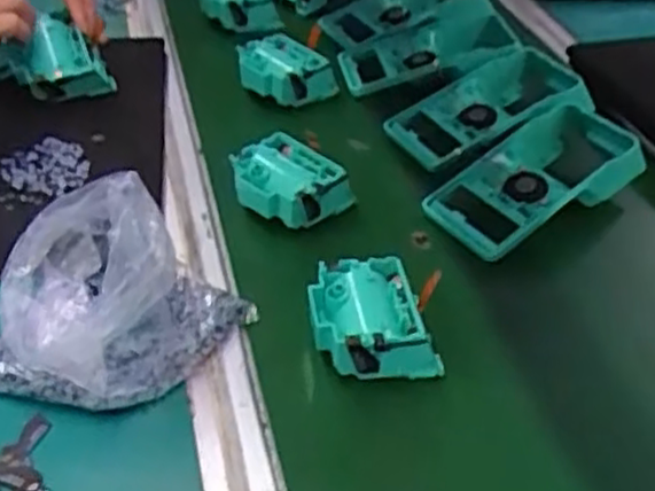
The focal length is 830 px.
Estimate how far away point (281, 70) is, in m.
0.77
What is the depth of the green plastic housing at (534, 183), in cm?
68.1
